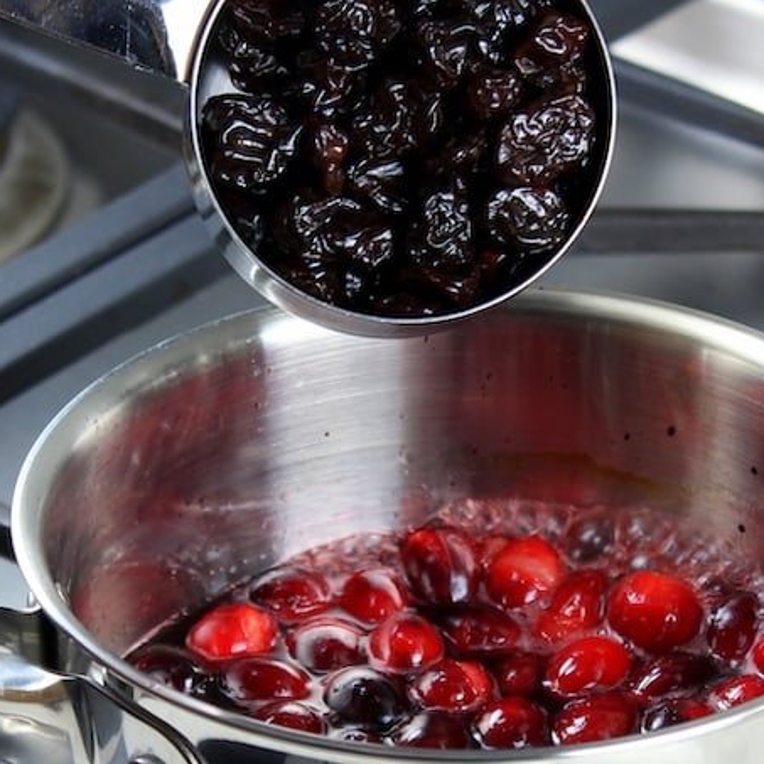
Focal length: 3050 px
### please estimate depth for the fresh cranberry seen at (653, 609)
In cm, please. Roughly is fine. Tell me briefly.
The fresh cranberry seen at (653, 609) has a depth from the camera of 59 centimeters.

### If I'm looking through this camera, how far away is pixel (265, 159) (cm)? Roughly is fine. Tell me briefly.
Along the camera's viewing axis, pixel (265, 159) is 57 centimeters out.

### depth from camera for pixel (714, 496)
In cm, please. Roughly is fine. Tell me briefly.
The distance from the camera to pixel (714, 496) is 61 centimeters.

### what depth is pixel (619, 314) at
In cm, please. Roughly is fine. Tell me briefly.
Along the camera's viewing axis, pixel (619, 314) is 58 centimeters out.

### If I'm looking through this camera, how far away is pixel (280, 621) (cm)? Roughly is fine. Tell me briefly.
Measured from the camera, pixel (280, 621) is 60 centimeters away.

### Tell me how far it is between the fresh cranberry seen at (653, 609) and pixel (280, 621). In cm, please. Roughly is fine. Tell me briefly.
Straight-line distance, the fresh cranberry seen at (653, 609) to pixel (280, 621): 7 centimeters.

